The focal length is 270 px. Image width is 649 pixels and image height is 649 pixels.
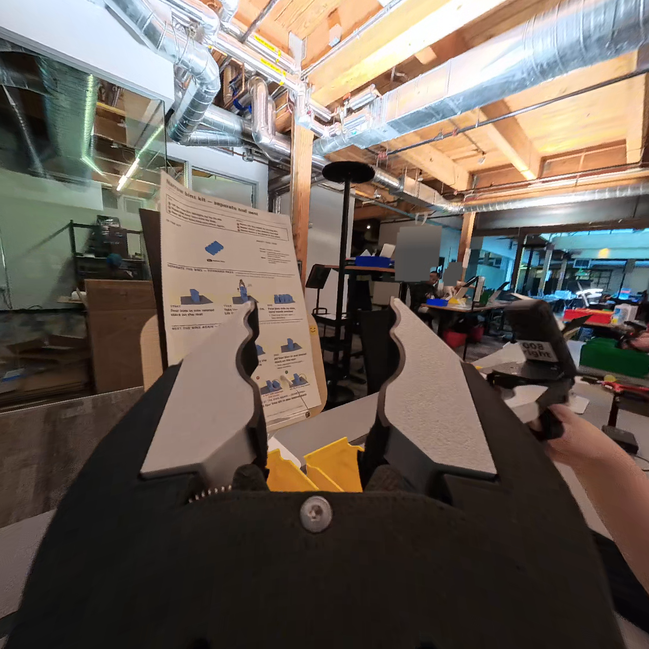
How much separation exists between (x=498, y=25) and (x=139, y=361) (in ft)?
14.491

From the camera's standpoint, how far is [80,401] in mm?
2167

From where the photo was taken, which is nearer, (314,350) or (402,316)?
(402,316)

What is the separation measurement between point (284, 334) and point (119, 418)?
2.109 m

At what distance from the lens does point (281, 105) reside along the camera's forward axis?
310.3 cm

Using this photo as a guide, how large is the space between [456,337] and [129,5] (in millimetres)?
5030

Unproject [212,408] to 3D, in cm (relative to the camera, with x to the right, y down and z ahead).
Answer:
(-3.1, 2.3, 7.5)

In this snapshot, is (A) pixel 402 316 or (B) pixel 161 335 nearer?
(A) pixel 402 316

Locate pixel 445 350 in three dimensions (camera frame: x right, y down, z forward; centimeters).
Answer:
(4.2, 0.9, 9.6)

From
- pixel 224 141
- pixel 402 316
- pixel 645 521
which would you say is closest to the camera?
pixel 402 316

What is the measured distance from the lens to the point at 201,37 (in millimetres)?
2079

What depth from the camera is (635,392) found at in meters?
1.219

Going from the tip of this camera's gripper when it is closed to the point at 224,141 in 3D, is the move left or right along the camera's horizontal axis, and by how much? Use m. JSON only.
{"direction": "left", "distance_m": 1.189}

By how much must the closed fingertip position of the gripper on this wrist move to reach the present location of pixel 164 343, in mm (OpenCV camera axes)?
(-245, 44, 267)

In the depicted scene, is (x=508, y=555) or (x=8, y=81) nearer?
(x=508, y=555)

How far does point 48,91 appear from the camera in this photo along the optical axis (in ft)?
9.273

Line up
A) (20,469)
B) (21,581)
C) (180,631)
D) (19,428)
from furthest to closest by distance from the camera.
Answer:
(19,428) → (20,469) → (21,581) → (180,631)

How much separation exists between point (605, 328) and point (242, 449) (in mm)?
4451

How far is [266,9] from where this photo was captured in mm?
1993

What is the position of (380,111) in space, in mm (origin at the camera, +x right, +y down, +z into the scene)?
(551, -2089, 2665)

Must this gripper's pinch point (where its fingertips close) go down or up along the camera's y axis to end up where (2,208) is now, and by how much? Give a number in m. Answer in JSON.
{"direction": "up", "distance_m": 2.005}

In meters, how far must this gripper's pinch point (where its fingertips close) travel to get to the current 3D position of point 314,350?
0.460

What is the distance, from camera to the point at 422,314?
4.798 meters

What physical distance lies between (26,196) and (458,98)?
22.800 feet

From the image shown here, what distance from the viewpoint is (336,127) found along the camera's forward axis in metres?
2.828

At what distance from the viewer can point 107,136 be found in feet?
12.714

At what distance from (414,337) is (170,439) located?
0.274ft
